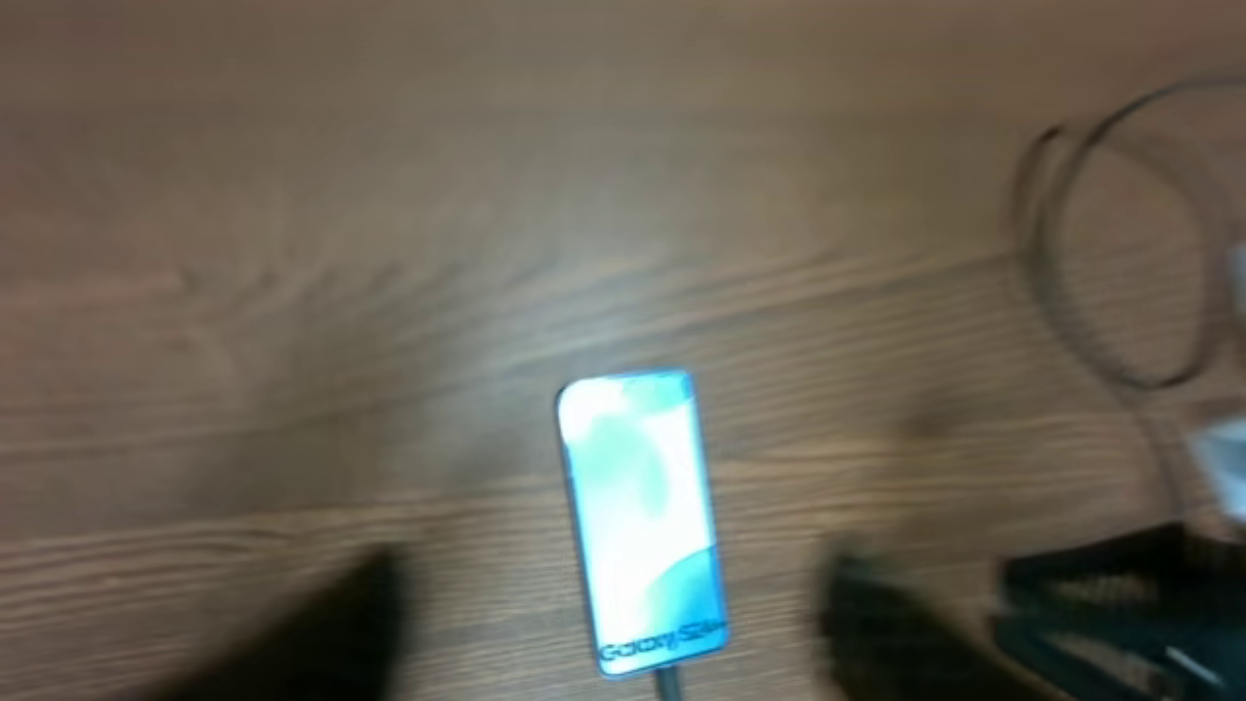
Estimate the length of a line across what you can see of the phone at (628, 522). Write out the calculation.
Physical size ≈ 7.6 cm
Endpoints: (576, 531), (711, 510)
Size in pixels = √((711 − 576)² + (531 − 510)²) = 137 px
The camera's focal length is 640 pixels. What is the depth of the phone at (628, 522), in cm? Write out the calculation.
Distance = focal length × physical size / size in pixels = 640 × 7.6 / 137 = 35.5 cm
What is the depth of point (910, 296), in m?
0.415
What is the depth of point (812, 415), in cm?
38.9
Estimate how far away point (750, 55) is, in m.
0.402
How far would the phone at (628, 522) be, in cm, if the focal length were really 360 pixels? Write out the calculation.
Distance = focal length × physical size / size in pixels = 360 × 7.6 / 137 = 20.0 cm
